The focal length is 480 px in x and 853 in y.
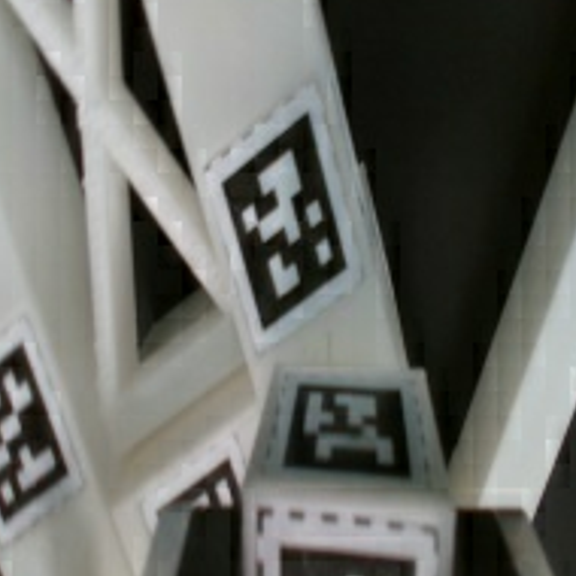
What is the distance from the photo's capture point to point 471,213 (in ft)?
0.627

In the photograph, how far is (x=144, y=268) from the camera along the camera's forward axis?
0.685 feet

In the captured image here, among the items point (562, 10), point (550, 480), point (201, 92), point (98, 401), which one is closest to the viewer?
point (201, 92)

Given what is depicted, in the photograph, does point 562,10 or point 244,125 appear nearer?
point 244,125

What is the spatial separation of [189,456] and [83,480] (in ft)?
0.086

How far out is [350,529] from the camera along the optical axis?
65mm

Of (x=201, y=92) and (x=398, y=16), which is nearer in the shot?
(x=201, y=92)

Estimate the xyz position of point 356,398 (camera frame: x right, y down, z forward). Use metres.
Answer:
(0.011, 0.010, 0.079)

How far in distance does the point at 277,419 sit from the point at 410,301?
0.446 ft

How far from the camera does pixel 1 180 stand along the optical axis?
0.374ft

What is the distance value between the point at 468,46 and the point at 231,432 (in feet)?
0.419

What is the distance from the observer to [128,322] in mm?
128

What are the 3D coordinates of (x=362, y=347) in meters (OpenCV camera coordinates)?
(0.016, 0.007, 0.104)

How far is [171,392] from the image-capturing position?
0.398ft

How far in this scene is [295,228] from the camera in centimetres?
10.2

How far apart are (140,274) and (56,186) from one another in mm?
81

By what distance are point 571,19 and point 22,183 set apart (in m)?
0.183

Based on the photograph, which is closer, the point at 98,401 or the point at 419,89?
the point at 98,401

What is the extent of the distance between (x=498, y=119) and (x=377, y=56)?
49 millimetres

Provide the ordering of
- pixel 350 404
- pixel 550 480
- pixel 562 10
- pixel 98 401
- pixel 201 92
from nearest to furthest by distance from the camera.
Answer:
pixel 350 404
pixel 201 92
pixel 98 401
pixel 562 10
pixel 550 480

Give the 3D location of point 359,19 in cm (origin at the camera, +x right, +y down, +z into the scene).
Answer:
(2.7, -5.8, 18.3)

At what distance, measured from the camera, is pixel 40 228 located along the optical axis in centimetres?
12.1

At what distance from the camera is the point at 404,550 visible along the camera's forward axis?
0.065m
